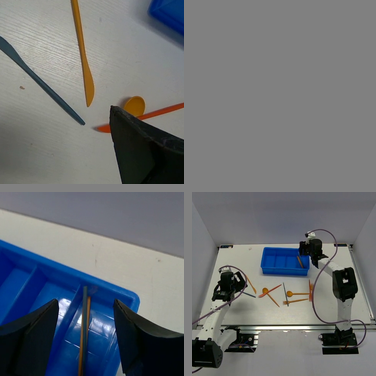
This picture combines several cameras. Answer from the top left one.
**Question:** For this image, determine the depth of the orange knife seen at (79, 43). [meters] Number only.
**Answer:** 0.297

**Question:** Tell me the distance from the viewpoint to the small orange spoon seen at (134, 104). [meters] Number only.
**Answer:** 0.329

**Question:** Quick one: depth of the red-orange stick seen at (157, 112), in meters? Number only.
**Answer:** 0.351

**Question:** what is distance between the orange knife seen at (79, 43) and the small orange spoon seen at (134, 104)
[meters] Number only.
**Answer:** 0.126

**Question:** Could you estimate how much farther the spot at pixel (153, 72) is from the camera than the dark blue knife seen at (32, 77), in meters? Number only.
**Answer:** 0.072

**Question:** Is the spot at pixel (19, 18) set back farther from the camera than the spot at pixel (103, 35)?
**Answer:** Nope.

